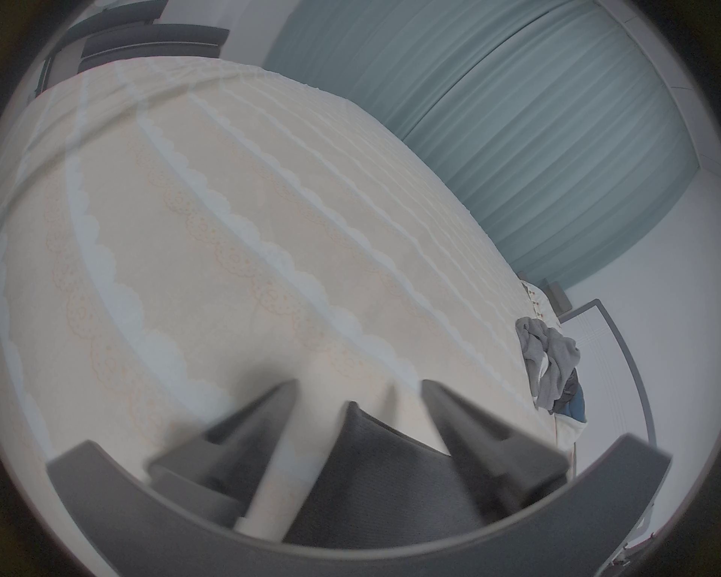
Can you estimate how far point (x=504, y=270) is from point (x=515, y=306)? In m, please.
Approximately 0.254 meters.
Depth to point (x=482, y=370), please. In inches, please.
Approximately 7.6 inches.
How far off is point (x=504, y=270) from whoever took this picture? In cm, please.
Approximately 68.3 centimeters.
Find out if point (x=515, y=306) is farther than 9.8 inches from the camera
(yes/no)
Yes.
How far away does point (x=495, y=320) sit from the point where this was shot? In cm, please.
Approximately 30.1 centimeters.
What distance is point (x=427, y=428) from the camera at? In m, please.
Approximately 0.112 meters.
